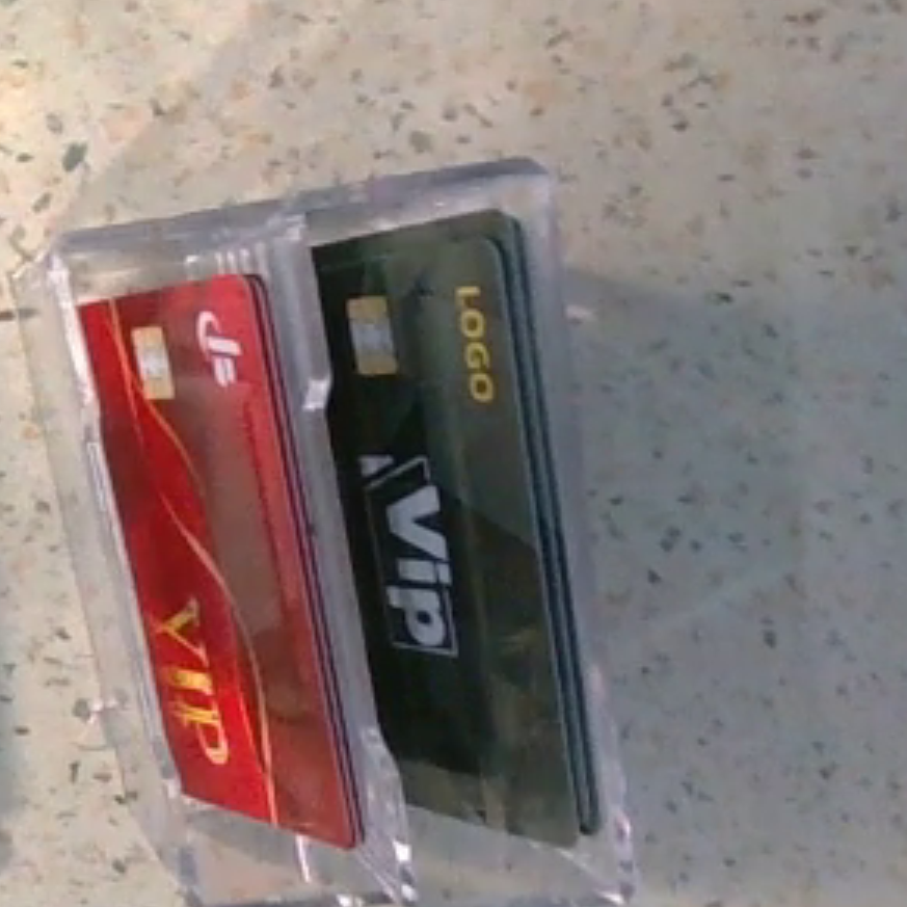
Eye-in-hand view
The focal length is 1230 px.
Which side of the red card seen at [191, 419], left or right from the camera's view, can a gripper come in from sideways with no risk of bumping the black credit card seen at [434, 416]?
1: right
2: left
2: left
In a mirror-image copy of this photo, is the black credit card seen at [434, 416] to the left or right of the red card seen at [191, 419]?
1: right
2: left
2: left
